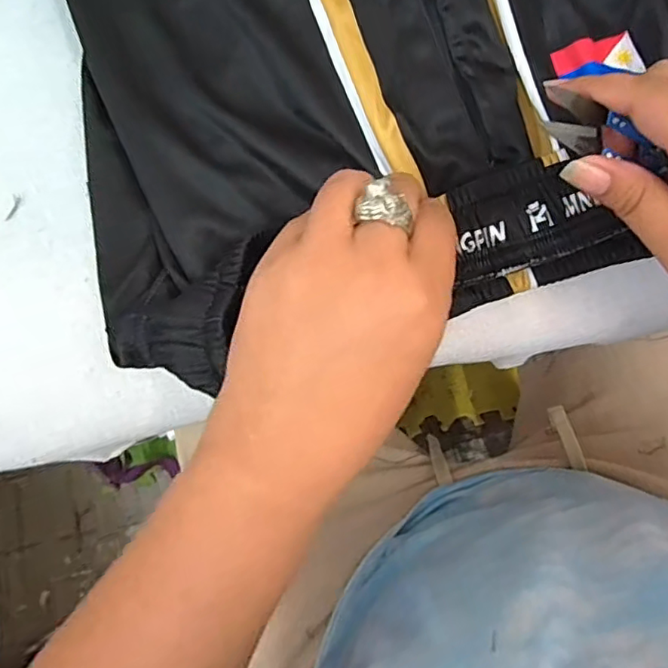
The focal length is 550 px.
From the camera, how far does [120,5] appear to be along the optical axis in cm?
26.8

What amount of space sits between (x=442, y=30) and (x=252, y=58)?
97 millimetres

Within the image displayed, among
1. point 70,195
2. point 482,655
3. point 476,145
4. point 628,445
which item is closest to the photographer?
point 482,655

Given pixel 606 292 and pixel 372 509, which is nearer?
pixel 606 292

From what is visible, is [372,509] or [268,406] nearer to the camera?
[268,406]

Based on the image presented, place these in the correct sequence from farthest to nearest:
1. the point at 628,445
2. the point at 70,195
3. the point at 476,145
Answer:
1. the point at 628,445
2. the point at 70,195
3. the point at 476,145

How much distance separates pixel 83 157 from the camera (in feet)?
0.949

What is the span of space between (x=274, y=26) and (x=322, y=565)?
35.9 centimetres

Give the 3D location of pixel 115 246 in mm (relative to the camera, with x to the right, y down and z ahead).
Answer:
(-107, -47, 285)

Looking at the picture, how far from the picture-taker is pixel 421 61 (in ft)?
0.845

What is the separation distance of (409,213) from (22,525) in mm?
1102

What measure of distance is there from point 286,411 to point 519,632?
0.109 m

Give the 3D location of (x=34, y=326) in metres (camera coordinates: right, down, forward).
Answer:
(-0.145, -0.008, 0.294)

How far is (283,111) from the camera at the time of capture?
0.874ft

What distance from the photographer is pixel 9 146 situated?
296mm

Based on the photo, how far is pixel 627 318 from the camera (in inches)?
11.05

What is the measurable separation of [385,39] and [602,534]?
0.852 ft

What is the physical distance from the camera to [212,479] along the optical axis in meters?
0.218

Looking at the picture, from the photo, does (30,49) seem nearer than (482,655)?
No

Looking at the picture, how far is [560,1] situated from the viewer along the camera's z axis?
0.250 meters

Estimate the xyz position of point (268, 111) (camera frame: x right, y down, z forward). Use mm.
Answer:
(-32, -113, 267)

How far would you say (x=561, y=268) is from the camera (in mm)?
268

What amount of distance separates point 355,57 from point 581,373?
361mm
